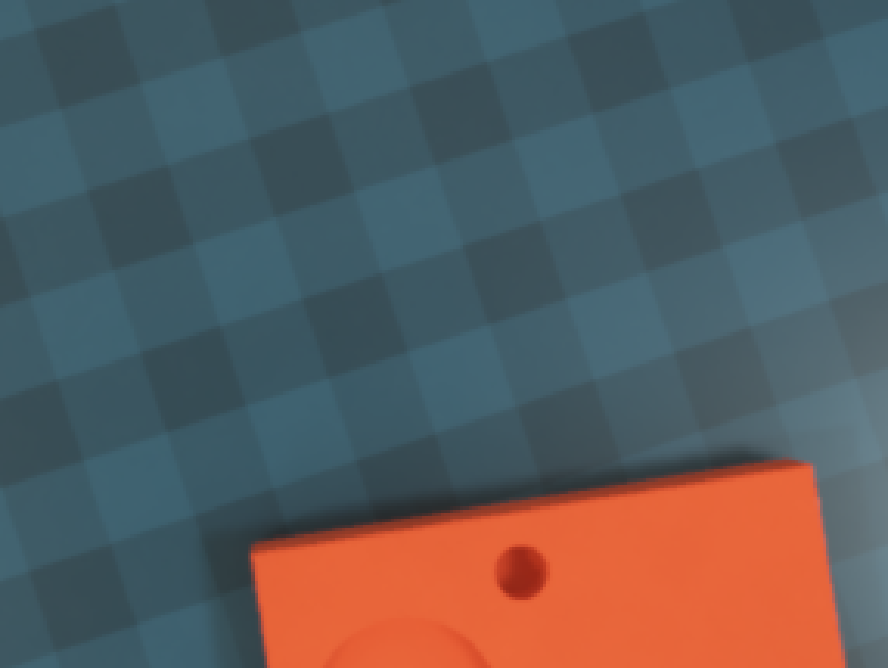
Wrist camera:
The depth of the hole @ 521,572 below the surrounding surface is 7 mm.
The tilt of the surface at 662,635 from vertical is 90 deg.
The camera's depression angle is 83 deg.
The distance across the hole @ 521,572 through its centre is 10 mm.
